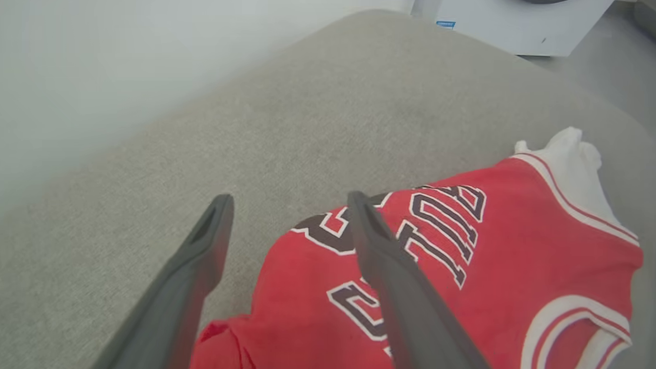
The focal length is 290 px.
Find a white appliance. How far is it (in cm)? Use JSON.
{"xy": [523, 13], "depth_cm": 94.5}
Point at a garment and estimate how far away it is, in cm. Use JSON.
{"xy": [458, 272], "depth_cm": 20.4}
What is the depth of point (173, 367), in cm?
5.9
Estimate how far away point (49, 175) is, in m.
0.419
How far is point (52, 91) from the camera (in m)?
0.369
